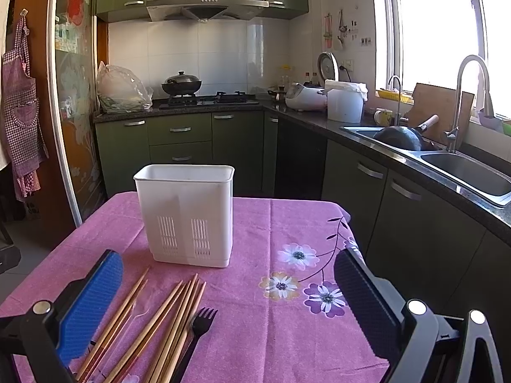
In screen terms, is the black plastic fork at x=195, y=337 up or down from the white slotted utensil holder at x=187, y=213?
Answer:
Down.
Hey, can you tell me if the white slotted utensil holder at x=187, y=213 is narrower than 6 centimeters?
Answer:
No.
